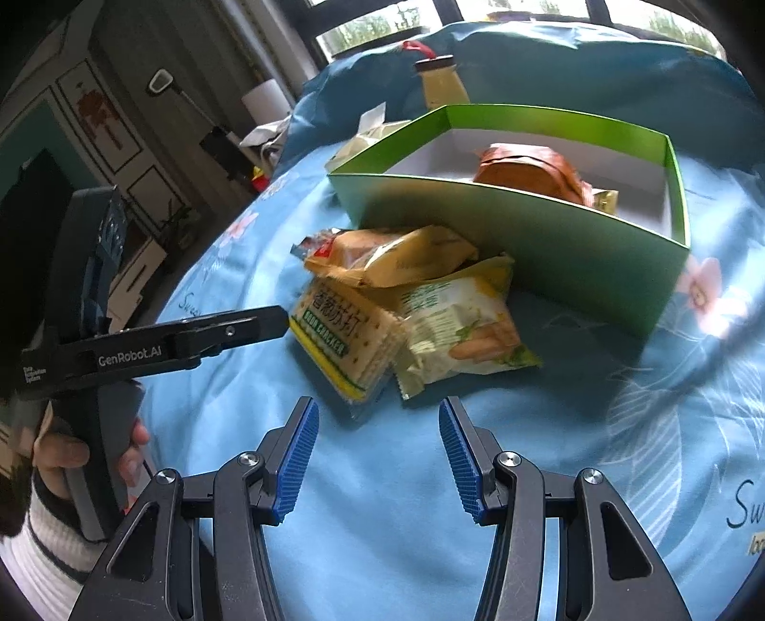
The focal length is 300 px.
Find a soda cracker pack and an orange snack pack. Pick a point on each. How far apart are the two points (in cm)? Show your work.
Soda cracker pack: pixel (344, 339), depth ≈ 17.3 cm
Orange snack pack: pixel (526, 167), depth ≈ 13.9 cm
Gap across the image ≈ 14.6 cm
Depth gap = 17.3 - 13.9 = 3.4 cm
Total distance = √(gap across the image² + depth gap²) = √(14.6² + 3.4²) = 15.0 cm
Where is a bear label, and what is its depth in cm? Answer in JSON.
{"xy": [438, 83], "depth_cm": 31.0}
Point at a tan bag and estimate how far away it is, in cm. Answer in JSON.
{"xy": [396, 255], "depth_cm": 15.7}
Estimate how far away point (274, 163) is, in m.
0.658
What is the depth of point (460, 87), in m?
0.316
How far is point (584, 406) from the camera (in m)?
0.119
